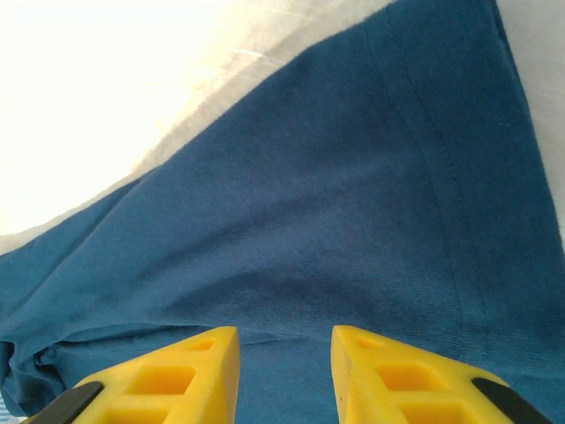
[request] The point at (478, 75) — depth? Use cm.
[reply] 8.6
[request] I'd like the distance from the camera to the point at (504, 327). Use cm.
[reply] 10.1
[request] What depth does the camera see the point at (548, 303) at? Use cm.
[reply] 9.5
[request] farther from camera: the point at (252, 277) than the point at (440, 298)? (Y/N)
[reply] Y
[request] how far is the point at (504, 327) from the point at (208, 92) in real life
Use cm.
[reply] 12.6
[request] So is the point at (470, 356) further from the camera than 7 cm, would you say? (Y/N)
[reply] Y
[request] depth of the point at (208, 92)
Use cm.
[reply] 13.1
